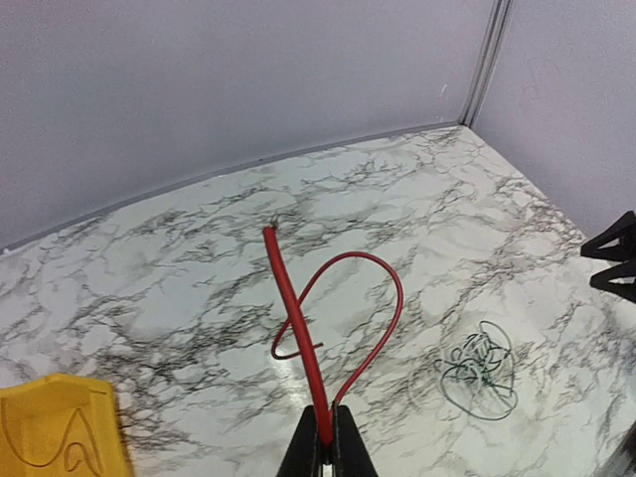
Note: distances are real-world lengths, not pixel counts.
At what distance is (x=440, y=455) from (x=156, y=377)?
336 mm

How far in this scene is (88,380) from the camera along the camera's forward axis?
0.926ft

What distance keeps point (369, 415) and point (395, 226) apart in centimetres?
28.9

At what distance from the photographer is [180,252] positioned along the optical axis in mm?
460

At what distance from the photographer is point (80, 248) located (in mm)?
451

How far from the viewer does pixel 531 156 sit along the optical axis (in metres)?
0.656

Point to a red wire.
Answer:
(296, 303)

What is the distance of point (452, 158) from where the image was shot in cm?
65.0

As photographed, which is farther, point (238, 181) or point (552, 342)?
point (238, 181)

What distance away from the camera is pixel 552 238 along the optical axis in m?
0.520

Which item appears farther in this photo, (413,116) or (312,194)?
(413,116)

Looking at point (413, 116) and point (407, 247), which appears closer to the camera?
point (407, 247)

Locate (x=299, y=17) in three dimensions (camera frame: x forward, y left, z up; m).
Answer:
(0.442, 0.039, 0.356)

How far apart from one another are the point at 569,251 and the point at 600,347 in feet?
0.629

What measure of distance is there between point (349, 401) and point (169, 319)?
0.244 metres

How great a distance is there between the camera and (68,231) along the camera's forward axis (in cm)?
47.4

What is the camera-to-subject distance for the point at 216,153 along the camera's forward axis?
1.852 ft

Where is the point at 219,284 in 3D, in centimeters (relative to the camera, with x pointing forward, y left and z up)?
(43.1, 14.0, -5.3)
